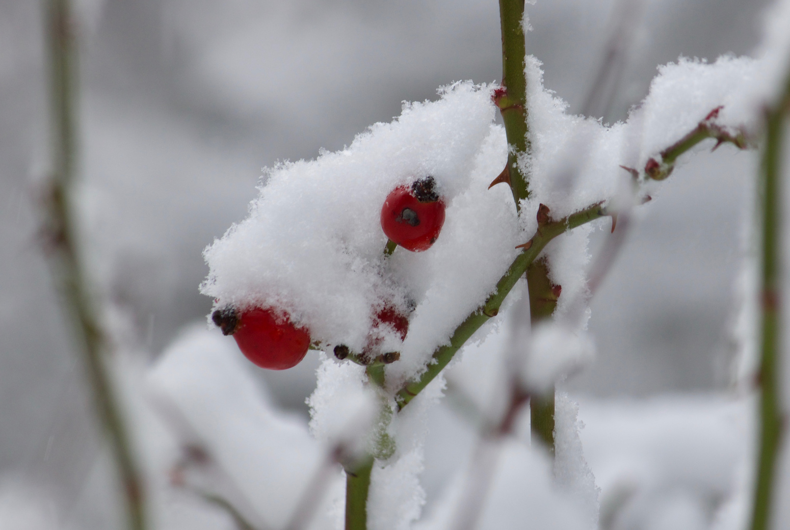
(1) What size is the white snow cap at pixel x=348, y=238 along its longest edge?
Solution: 4.9 cm
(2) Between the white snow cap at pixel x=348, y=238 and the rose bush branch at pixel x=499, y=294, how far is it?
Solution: 2.7 cm
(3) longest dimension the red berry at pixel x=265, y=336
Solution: 1.5 cm
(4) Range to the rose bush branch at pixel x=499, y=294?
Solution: 12.0 cm
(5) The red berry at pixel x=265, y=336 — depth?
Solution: 12.4 cm
